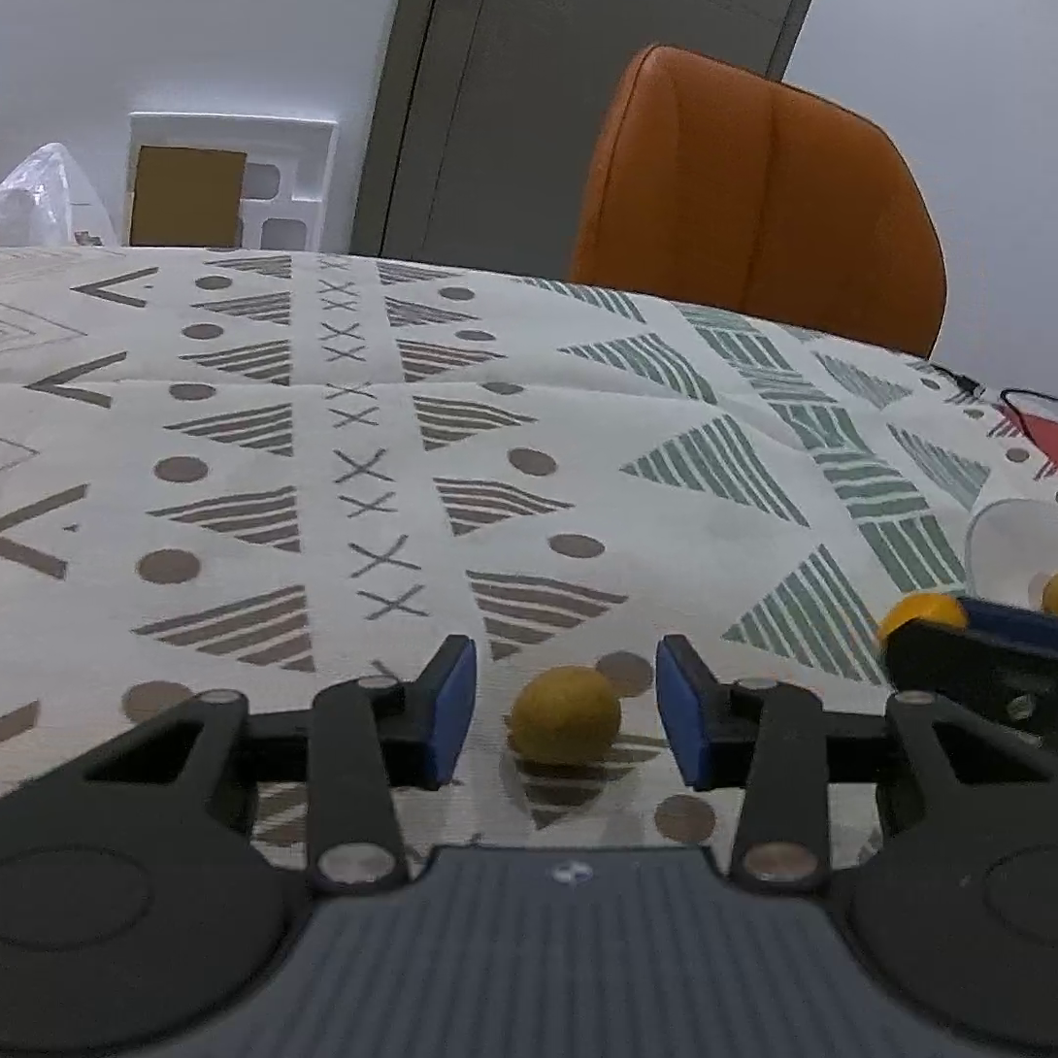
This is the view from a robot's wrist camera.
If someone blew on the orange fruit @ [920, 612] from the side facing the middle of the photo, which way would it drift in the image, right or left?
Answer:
right
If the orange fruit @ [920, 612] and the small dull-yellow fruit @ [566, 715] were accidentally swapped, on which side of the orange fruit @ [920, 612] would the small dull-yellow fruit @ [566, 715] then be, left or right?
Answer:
right
